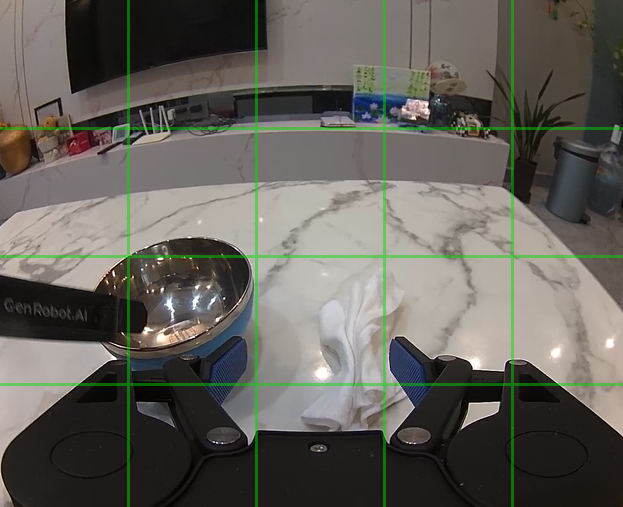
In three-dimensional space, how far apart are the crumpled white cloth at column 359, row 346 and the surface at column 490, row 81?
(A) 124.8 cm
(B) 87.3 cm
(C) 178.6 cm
(C) 178.6 cm
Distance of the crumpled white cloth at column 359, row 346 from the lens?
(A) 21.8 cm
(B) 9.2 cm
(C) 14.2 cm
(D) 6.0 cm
(A) 21.8 cm
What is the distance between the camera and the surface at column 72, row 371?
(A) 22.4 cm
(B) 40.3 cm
(A) 22.4 cm
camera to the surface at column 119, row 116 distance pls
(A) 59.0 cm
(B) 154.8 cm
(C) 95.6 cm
(B) 154.8 cm
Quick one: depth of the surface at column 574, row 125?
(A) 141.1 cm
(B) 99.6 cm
(A) 141.1 cm
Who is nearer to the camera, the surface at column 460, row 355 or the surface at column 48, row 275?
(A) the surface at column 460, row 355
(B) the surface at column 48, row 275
(A) the surface at column 460, row 355
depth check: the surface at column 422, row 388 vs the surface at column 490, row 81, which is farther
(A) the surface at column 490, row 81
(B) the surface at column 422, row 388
(A) the surface at column 490, row 81
